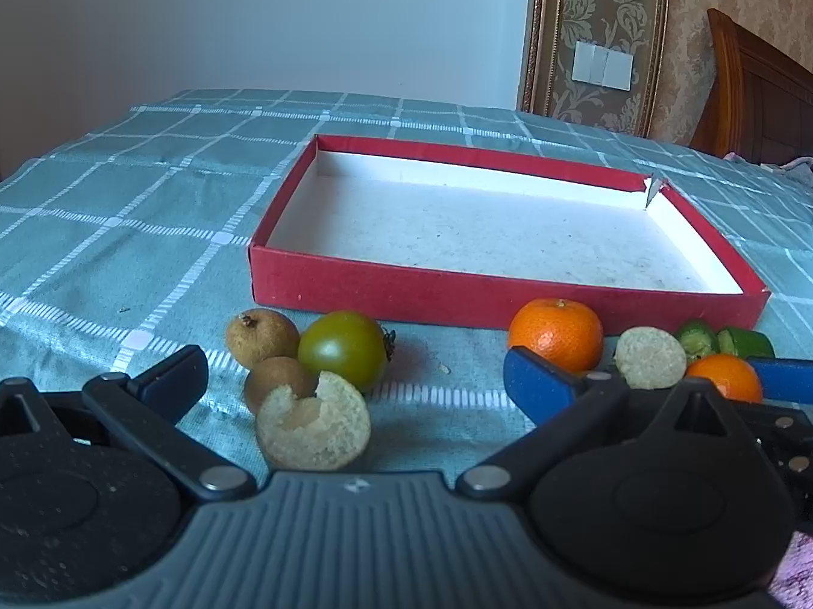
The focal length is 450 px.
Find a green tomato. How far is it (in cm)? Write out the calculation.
Position in the image: (347, 343)
Edges: (305, 330), (387, 362)
Size in the image = √((387 - 305)² + (362 - 330)²) = 88 px
Actual size ≈ 3.3 cm
Distance from the camera = focal length · actual size / size in the image = 450 · 3.3 / 88 = 16.9 cm
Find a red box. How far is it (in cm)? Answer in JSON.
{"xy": [340, 237], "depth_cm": 27.9}
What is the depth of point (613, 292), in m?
0.187
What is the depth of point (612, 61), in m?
0.833
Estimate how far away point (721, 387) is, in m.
0.124
